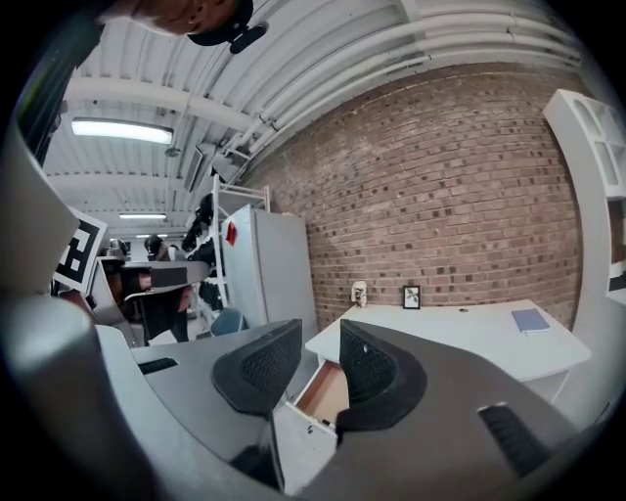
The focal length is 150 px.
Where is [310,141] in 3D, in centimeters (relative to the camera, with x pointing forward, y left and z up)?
(125.6, 9.4, 105.7)

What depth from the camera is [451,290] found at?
69.8 cm

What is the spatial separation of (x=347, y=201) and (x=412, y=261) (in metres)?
0.624

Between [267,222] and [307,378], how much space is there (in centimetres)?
126.5

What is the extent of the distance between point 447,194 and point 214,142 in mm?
2640

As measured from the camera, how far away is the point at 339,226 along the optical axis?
1.132 meters

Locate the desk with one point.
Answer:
(460,337)

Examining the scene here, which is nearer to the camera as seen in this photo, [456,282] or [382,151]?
[456,282]

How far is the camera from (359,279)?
1.058 metres

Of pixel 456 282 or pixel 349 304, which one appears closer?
pixel 456 282

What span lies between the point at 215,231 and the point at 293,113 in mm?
1264

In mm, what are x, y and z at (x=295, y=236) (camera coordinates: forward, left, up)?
(1145, 190, 103)

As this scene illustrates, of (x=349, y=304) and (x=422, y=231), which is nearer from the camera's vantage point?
(x=422, y=231)

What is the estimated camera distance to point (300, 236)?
1186 millimetres

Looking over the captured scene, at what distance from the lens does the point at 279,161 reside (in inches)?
60.47

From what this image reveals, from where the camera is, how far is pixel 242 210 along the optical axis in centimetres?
85.9

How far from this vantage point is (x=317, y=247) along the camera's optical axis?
1272 millimetres

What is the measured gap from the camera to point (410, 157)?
786mm
